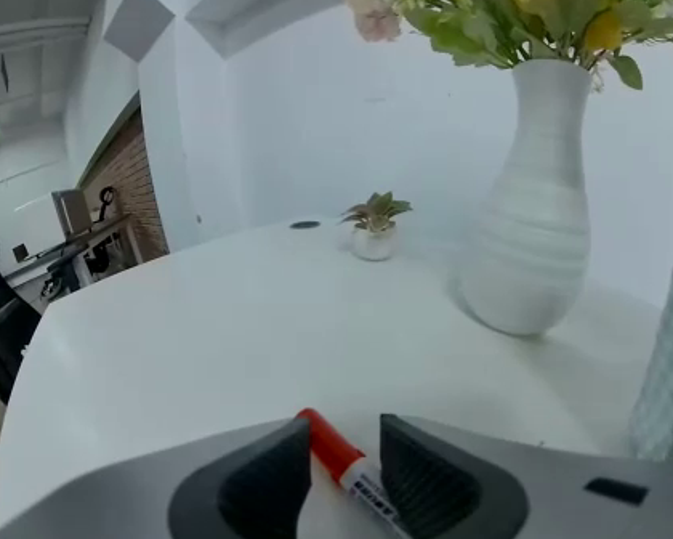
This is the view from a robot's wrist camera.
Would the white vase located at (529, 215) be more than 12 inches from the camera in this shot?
No.
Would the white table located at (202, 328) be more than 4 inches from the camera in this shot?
Yes.
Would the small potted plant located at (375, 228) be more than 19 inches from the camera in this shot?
No.
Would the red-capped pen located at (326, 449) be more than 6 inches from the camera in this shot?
No.
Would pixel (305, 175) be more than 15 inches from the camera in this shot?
Yes.
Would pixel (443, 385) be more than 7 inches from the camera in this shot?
No.
